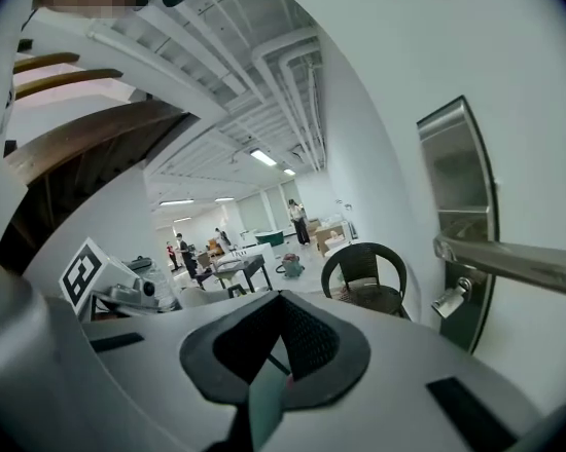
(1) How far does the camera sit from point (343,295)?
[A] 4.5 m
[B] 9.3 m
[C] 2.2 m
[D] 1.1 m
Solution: [D] 1.1 m
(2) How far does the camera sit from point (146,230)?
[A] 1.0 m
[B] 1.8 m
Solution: [B] 1.8 m
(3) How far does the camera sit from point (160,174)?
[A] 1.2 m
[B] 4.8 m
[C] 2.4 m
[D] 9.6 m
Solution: [C] 2.4 m
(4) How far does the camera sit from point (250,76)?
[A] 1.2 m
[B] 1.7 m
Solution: [A] 1.2 m
